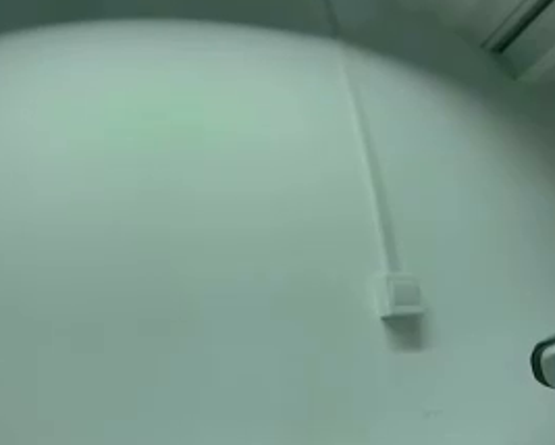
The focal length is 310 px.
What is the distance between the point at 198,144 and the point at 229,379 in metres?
0.494

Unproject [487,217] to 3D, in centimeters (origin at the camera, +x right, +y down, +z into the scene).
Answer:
(60.7, -4.5, 82.5)

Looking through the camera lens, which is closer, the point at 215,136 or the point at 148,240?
the point at 148,240

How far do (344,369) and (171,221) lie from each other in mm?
443

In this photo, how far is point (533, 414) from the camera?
1.917 feet

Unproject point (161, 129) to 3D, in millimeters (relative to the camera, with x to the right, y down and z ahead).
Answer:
(-254, -211, 702)

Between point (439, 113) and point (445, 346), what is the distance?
74.5cm

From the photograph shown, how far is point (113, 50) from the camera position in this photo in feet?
2.585

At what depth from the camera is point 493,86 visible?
3.930 ft

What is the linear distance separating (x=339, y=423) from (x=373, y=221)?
44.8 centimetres

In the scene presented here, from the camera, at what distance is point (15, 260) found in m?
0.513

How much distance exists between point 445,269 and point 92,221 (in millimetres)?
785

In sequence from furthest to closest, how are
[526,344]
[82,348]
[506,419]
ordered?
[526,344], [506,419], [82,348]

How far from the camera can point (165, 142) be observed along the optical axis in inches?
27.15

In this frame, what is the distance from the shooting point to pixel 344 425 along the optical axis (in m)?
0.496

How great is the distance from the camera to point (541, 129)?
3.895ft

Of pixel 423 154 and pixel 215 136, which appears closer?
pixel 215 136

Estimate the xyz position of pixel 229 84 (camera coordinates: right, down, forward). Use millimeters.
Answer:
(-120, -350, 806)

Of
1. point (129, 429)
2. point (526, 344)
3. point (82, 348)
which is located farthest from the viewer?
point (526, 344)

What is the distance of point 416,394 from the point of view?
0.551 meters

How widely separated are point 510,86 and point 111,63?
155.8cm

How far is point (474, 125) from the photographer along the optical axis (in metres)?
1.006
